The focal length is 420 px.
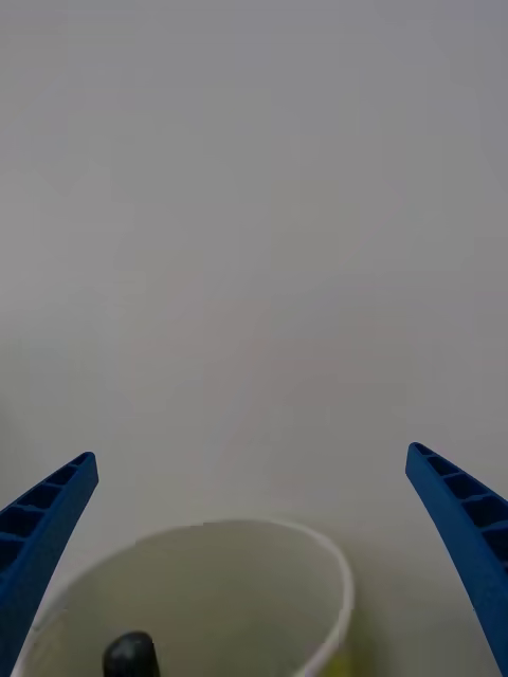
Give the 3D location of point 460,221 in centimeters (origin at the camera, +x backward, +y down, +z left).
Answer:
(-25.7, -7.4, -13.0)

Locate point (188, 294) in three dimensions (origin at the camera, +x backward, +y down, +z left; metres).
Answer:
(-0.388, -0.042, 0.059)

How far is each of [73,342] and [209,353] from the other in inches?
8.48

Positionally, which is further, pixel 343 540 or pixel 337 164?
pixel 343 540

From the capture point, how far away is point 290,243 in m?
0.325

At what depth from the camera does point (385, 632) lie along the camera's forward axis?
31.2 centimetres

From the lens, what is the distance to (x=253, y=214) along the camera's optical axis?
34.2cm

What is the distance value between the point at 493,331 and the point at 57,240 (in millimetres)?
472

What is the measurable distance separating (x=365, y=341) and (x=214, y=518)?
0.204m

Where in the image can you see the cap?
(132, 654)

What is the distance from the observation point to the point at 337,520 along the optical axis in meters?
0.323

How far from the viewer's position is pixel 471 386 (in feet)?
0.853

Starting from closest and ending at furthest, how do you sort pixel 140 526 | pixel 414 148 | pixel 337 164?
1. pixel 414 148
2. pixel 337 164
3. pixel 140 526

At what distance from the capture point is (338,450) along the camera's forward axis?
316mm

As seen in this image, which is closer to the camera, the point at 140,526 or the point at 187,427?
the point at 187,427

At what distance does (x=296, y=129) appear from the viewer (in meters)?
0.314

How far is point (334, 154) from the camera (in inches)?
11.76

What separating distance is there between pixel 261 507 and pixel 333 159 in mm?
290
